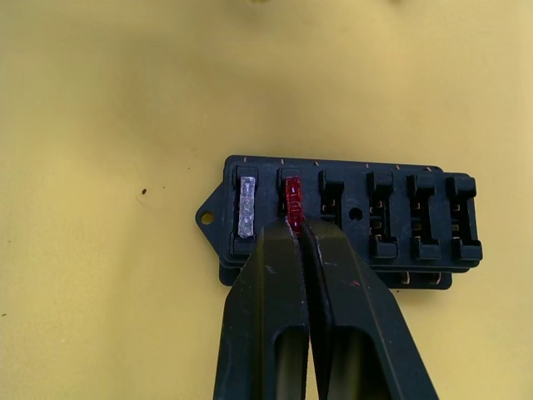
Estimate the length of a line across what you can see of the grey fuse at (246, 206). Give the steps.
True size ≈ 2.1 cm
Edges: (245, 237), (248, 177)
Apparent size = √((248 − 245)² + (237 − 177)²) = 60 px
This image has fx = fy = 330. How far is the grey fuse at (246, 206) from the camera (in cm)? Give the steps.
Depth = focal length × true size / apparent size = 330 × 2.1 / 60 = 11.6 cm
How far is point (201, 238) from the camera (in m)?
0.127
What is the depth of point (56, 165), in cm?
12.3
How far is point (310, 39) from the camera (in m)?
0.149
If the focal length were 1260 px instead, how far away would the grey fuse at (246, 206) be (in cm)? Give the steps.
Depth = focal length × true size / apparent size = 1260 × 2.1 / 60 = 44.1 cm
